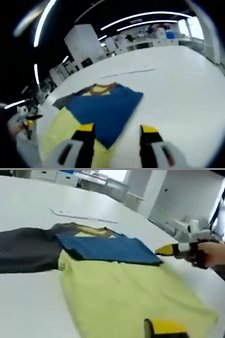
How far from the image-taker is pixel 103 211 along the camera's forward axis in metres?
0.790

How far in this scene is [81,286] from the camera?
0.853 ft

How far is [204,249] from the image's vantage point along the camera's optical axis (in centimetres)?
44.9

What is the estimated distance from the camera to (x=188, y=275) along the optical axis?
21.39 inches

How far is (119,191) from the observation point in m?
2.874

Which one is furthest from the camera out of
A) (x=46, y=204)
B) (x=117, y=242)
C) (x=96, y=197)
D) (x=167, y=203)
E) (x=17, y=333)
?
(x=167, y=203)

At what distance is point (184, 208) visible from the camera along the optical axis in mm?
4873

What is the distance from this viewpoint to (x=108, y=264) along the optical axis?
360mm

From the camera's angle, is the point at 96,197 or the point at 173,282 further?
the point at 96,197

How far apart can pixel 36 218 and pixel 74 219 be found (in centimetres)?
14.3

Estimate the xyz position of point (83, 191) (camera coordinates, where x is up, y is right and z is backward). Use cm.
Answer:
(46.0, -19.6, -113.9)

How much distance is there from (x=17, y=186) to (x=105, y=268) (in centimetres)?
61.9

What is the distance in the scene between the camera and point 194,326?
0.989ft

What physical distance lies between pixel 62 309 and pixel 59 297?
2.2cm

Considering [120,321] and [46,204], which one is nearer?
[120,321]

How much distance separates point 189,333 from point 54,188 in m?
0.933

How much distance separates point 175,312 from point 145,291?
0.081m

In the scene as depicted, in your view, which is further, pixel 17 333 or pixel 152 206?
pixel 152 206

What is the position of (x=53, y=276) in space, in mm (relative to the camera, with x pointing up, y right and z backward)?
(-37, -93, -252)

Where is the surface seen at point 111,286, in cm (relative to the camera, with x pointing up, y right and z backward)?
(-5.7, -0.2, -29.6)

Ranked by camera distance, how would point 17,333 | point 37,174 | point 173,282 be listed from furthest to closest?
1. point 37,174
2. point 173,282
3. point 17,333

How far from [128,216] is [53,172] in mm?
1866

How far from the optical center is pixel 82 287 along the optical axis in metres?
0.259
